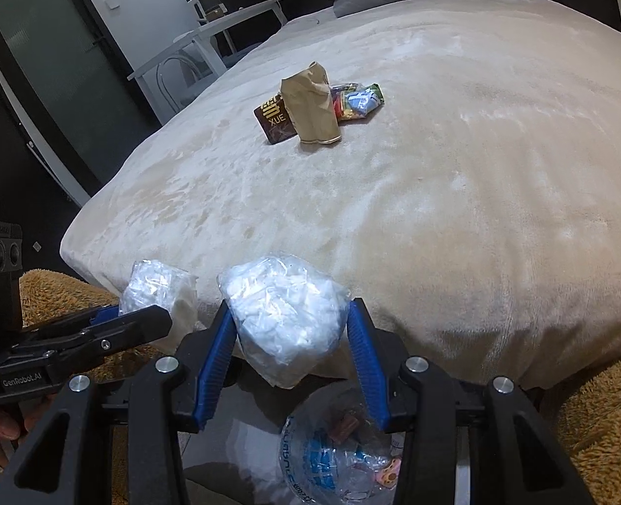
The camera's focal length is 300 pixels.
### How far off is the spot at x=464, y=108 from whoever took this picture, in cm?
28.5 centimeters

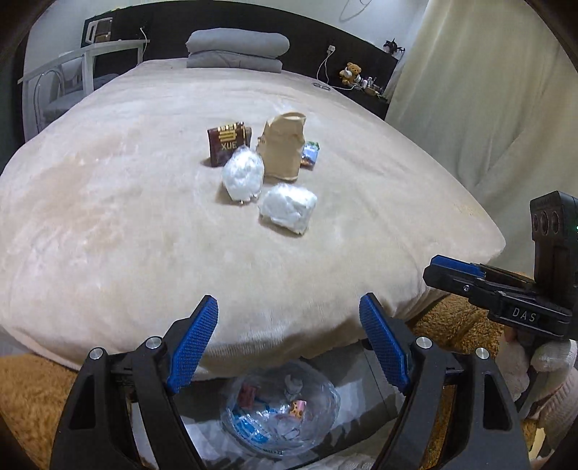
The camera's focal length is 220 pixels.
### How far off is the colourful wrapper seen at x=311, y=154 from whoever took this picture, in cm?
30.5 centimeters

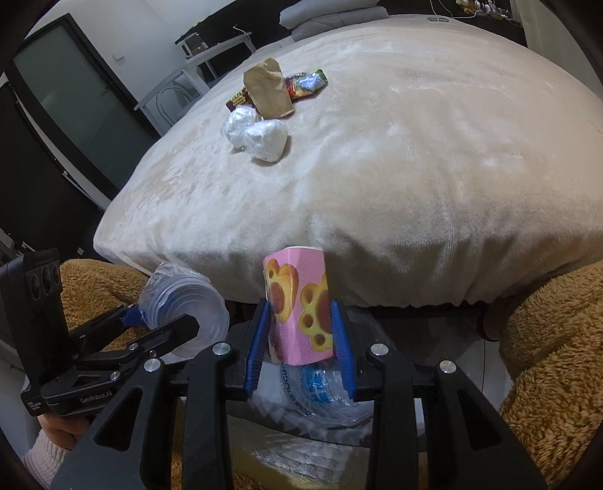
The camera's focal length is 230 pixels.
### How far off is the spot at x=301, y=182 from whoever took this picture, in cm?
21.5 centimeters

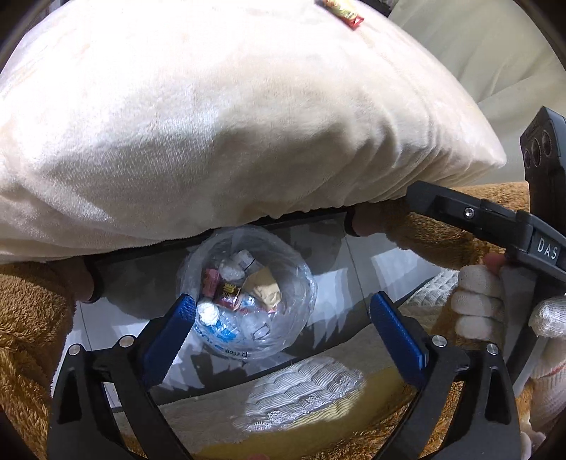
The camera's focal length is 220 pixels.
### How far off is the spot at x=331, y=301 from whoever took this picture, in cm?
58.9 centimeters

